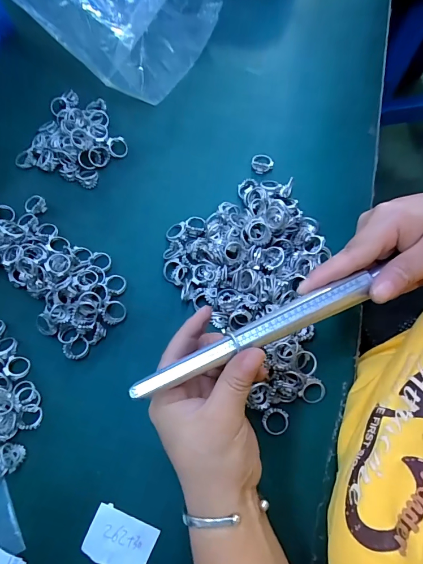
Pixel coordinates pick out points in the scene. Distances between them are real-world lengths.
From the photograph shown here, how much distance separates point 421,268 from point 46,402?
0.32m

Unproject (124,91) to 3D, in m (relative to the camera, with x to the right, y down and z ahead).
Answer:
(-0.107, -0.227, 0.428)

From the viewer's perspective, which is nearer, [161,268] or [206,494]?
[206,494]

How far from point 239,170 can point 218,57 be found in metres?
0.18

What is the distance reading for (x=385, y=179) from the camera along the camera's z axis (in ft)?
3.94

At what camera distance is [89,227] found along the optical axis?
370mm

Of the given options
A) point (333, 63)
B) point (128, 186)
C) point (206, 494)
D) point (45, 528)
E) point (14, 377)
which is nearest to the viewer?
point (206, 494)

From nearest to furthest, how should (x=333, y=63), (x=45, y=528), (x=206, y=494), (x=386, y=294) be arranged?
(x=206, y=494) < (x=386, y=294) < (x=45, y=528) < (x=333, y=63)

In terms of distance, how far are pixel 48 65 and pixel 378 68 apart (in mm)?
411

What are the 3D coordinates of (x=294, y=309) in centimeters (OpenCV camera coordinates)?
(5.6, 2.0, 23.8)

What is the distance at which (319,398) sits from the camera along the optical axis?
0.30 metres

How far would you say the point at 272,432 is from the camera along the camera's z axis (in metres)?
0.29

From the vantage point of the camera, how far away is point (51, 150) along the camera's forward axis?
396 millimetres

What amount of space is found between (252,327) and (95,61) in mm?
400

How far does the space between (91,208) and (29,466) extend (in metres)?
0.26

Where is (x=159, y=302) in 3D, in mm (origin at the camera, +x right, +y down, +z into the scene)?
(-52, 21, 336)

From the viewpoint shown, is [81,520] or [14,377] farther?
[14,377]

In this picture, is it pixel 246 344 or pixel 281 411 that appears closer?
pixel 246 344

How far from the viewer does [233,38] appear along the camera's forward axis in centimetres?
48.5

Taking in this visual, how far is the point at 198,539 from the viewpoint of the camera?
0.20m

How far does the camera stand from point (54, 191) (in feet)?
1.27

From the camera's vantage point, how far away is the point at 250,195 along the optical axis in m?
0.37

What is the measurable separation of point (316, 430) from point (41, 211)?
35.3cm
